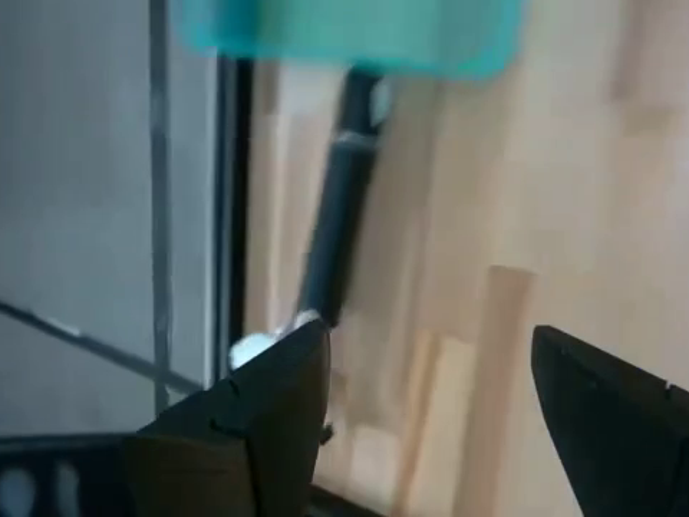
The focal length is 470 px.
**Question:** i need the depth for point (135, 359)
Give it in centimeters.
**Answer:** 184.1 centimeters

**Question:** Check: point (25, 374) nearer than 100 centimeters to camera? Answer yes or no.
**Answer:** No

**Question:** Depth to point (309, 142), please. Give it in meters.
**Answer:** 0.340 meters

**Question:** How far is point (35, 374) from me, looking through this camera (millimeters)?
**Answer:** 2236 millimeters

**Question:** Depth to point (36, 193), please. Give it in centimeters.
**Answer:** 197.9 centimeters

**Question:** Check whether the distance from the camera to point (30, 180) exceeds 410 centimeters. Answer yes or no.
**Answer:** No

